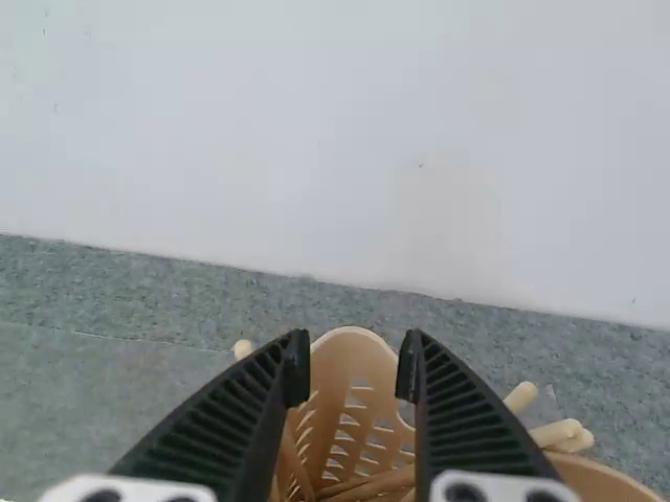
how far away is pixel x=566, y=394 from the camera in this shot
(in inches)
14.8 inches
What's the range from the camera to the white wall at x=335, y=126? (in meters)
0.339 meters
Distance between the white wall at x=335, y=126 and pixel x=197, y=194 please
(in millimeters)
128 millimeters
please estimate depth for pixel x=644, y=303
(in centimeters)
43.7 centimeters
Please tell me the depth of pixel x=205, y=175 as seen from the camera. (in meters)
0.370 meters
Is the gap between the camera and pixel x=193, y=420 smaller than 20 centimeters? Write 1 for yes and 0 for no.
1
